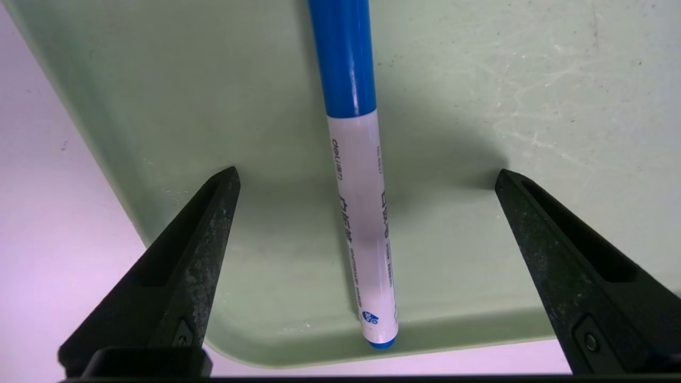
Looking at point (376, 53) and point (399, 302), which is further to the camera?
point (399, 302)

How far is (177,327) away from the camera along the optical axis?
0.07 meters

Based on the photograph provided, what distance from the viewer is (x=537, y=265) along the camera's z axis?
9.7cm

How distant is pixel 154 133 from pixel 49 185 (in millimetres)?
53

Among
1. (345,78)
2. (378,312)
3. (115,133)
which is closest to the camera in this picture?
(345,78)

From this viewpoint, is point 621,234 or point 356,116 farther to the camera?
point 621,234

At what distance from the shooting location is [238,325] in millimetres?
164

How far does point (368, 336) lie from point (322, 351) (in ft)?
0.10

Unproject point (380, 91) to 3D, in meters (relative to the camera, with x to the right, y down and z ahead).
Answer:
(0.013, -0.033, 0.110)

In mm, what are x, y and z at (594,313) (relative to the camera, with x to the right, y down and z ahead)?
(56, 26, 74)

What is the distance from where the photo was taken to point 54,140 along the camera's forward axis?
122 mm

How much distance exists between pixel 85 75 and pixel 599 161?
0.582 feet

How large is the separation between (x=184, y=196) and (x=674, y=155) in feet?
0.59

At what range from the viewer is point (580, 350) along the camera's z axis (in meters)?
0.08

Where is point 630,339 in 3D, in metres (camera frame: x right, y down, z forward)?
(0.055, 0.028, 0.065)

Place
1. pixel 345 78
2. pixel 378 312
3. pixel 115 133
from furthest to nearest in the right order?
1. pixel 378 312
2. pixel 115 133
3. pixel 345 78

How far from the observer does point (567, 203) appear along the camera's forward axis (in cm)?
13.2

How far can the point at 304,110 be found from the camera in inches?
4.47

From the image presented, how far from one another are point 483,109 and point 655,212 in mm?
87

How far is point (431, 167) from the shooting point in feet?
0.41

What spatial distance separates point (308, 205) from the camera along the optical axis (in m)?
0.13

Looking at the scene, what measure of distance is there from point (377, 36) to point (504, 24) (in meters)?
0.04

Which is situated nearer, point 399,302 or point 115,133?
point 115,133
